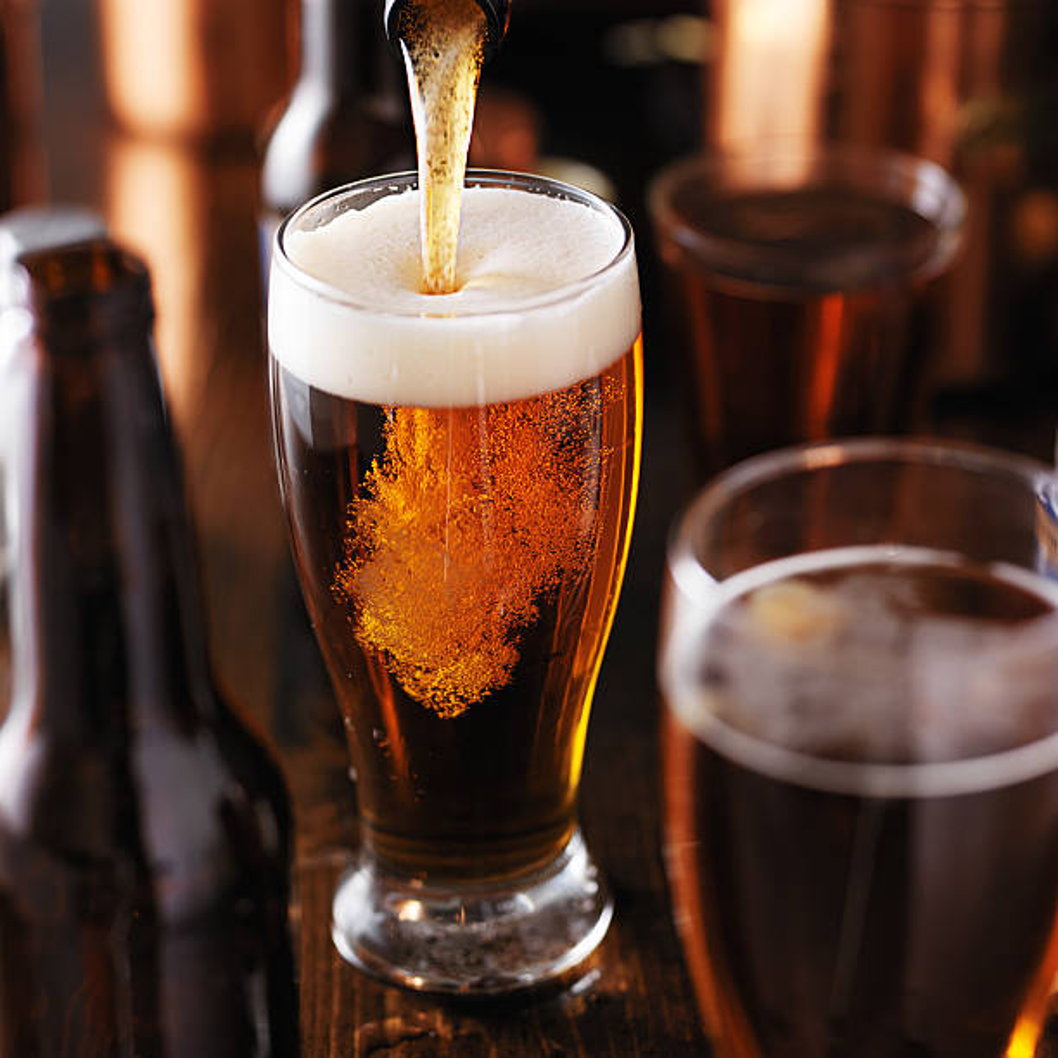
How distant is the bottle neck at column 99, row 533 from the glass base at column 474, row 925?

12.4 centimeters.

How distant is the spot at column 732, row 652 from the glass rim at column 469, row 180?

15.7 centimeters.

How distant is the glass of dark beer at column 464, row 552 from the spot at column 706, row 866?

9.6 centimeters.

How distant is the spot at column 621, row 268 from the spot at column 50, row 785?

16.1 centimeters.

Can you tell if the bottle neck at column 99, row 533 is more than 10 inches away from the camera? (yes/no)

Yes.

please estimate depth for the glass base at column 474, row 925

60.4 centimeters.

